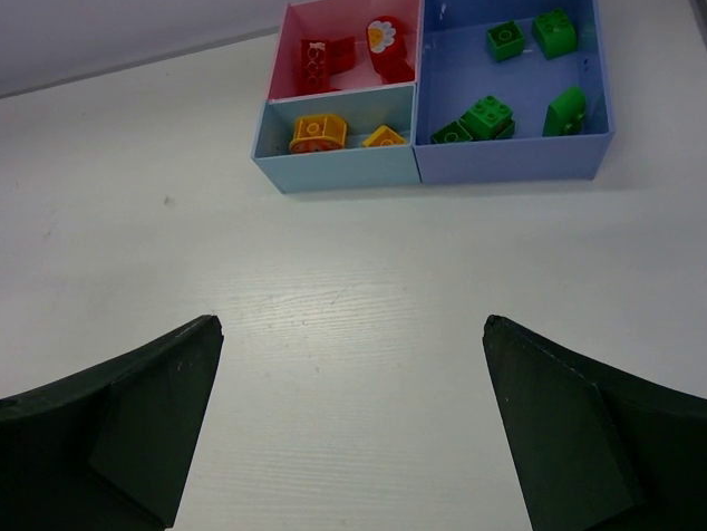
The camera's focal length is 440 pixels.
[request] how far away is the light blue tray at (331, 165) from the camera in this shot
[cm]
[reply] 44.4
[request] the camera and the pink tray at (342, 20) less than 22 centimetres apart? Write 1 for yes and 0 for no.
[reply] 0
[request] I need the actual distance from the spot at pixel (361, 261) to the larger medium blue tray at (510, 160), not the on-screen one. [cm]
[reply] 17.2
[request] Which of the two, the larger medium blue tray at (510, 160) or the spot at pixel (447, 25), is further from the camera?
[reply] spot at pixel (447, 25)
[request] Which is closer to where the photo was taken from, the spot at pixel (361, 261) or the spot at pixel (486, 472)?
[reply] spot at pixel (486, 472)
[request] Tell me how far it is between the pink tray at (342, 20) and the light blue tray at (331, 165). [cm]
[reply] 22.1
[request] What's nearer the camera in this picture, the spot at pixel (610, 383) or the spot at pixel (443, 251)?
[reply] spot at pixel (610, 383)
